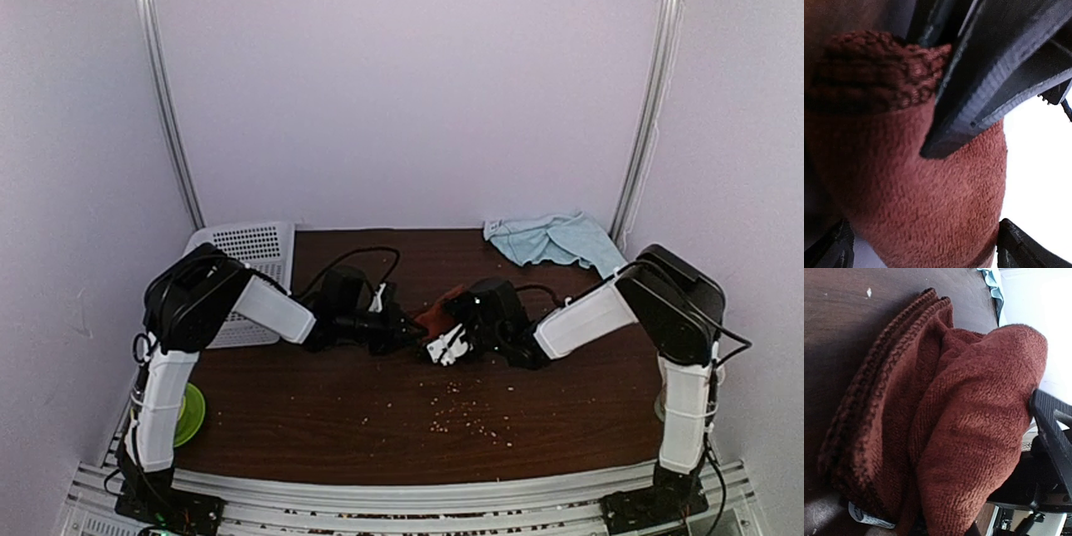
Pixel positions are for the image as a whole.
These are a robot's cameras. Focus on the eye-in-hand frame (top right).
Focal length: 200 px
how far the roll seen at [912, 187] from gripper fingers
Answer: roughly 2.1 in
